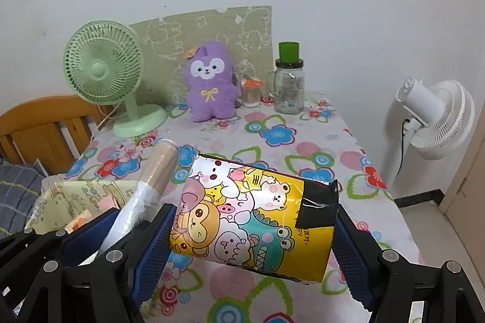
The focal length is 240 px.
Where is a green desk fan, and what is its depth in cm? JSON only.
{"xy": [104, 59], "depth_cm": 42.9}
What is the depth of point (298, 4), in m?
0.587
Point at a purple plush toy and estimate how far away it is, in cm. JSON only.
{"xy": [207, 75], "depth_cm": 59.3}
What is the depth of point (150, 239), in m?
0.082
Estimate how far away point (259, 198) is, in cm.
10.3
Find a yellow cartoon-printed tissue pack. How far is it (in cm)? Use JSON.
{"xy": [253, 218], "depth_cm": 9.7}
